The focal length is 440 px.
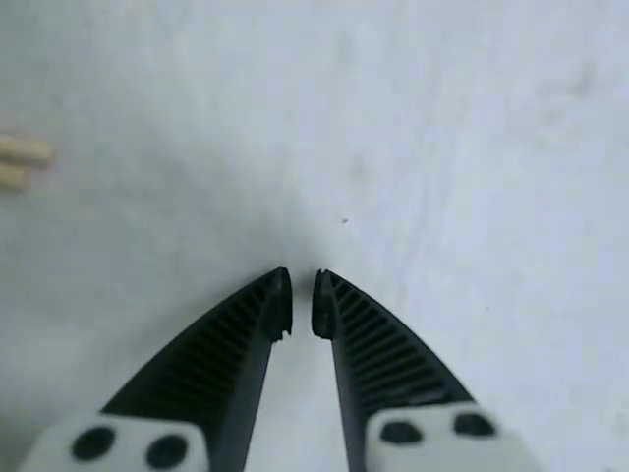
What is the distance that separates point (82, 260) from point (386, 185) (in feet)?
0.323

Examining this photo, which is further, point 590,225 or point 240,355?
point 590,225

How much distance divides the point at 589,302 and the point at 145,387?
6.93 inches

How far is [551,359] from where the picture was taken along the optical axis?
190 mm

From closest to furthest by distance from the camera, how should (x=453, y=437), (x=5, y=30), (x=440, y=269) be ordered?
(x=453, y=437) → (x=5, y=30) → (x=440, y=269)

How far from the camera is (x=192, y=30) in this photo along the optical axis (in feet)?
0.415

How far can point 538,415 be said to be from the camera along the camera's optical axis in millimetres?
194

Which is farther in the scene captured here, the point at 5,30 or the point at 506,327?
the point at 506,327

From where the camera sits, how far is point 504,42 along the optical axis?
0.487ft

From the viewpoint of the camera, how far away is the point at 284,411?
163 mm

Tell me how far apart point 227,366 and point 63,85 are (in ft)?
0.298

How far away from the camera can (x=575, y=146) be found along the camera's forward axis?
0.536 feet

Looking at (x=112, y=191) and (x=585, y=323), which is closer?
(x=112, y=191)

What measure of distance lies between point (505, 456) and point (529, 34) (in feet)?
0.443

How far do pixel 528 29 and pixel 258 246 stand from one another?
0.116 metres

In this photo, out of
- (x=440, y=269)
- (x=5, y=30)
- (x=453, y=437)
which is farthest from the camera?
(x=440, y=269)

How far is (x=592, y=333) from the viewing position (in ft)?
0.629

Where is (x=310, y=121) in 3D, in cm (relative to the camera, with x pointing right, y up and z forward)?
(-0.4, 3.6, 13.9)

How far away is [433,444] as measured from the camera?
75 mm

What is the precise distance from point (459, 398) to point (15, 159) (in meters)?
0.128

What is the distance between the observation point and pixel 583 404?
20.2 centimetres

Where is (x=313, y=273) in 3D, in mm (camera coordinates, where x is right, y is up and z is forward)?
(-4, -13, 151)

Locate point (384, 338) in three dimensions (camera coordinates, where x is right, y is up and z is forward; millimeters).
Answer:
(14, -24, 102)
